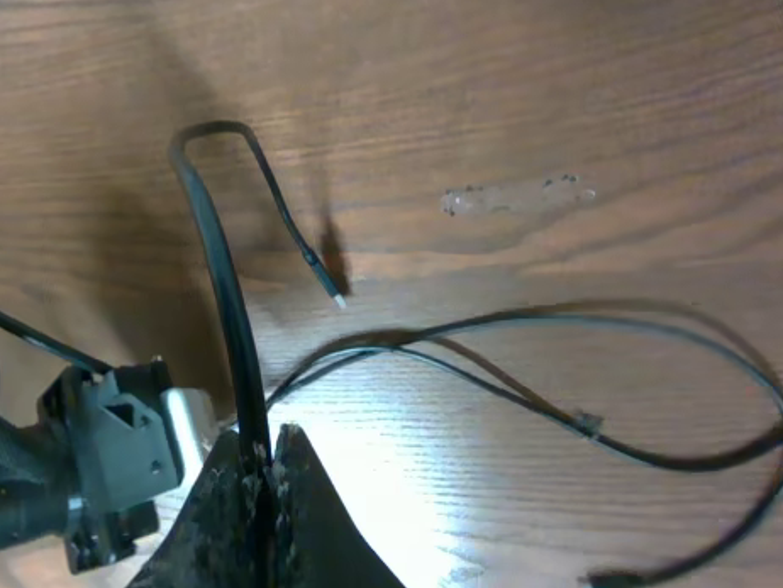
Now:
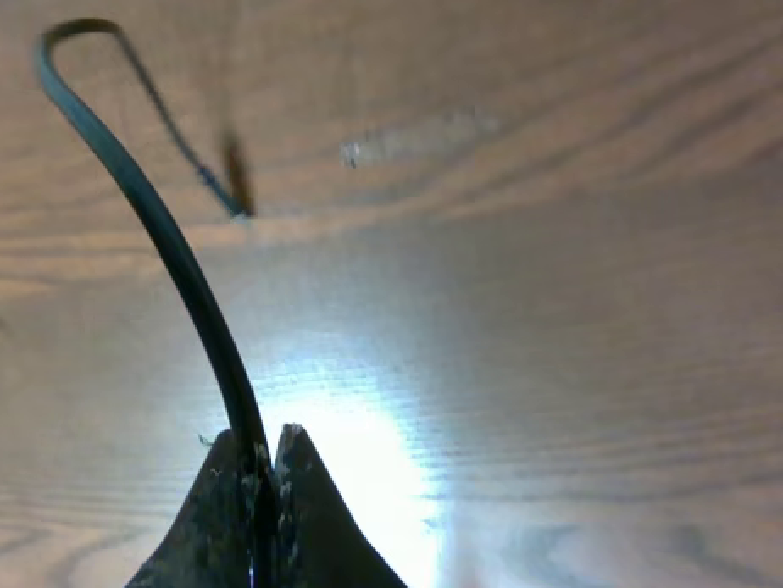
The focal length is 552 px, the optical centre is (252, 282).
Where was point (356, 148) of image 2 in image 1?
[457, 198]
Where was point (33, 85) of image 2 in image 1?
[150, 101]
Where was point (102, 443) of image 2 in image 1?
hidden
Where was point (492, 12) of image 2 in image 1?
[602, 92]
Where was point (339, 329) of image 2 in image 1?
[418, 365]
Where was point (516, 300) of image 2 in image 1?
[593, 358]
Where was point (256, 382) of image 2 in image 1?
[329, 406]
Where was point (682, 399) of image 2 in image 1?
[747, 471]
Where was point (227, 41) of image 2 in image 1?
[346, 86]
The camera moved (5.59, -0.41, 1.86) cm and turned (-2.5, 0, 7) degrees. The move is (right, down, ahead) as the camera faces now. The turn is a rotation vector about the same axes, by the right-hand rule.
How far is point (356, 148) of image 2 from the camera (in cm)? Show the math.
In image 1: (457, 198)
Lens distortion: small
Without the rotation = (457, 198) rotated by (2.5, 0, -7) degrees = (445, 149)
Disparity in x = 445 - 356 = 89 px
Pixels from centre = 445 - 252 = 193 px
Depth = (focal length · move right - pixels from centre · move ahead) / disparity = (552 · 5.59 - 193 · 1.86) / 89 = (3085.68 - 358.98) / 89 = 2726.7 / 89 = 30.6 cm
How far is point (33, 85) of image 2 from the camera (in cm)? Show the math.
In image 1: (150, 101)
Lens distortion: small
Without the rotation = (150, 101) rotated by (2.5, 0, -7) degrees = (125, 88)
Disparity in x = 125 - 33 = 92 px
Pixels from centre = 125 - 252 = -127 px
Depth = (focal length · move right - pixels from centre · move ahead) / disparity = (552 · 5.59 - (-127) · 1.86) / 92 = (3085.68 - (-236.22)) / 92 = 3321.9 / 92 = 36.1 cm
